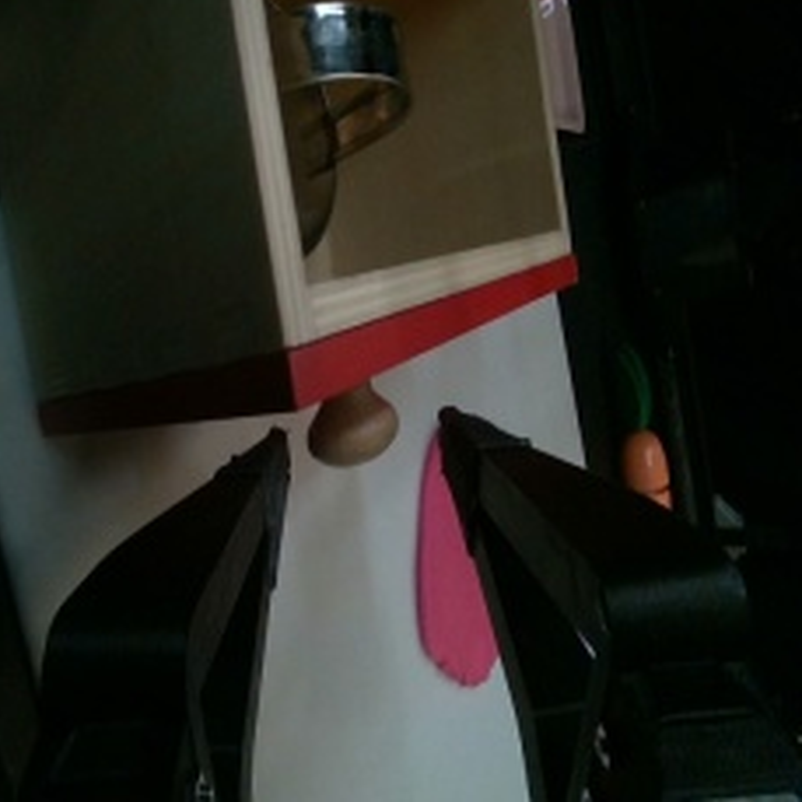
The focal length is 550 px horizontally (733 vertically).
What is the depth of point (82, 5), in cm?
8.5
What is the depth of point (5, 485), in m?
0.118
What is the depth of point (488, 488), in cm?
11.7
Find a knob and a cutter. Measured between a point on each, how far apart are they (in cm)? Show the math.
Knob: pixel (351, 429), depth ~ 12.2 cm
Cutter: pixel (344, 47), depth ~ 12.4 cm
Difference in the image plane ~ 6.5 cm
Depth difference = 12.4 - 12.2 = 0.2 cm
Distance = sqrt(difference in the image plane**2 + depth difference**2) = sqrt(6.5**2 + 0.2**2) = 6.5 cm
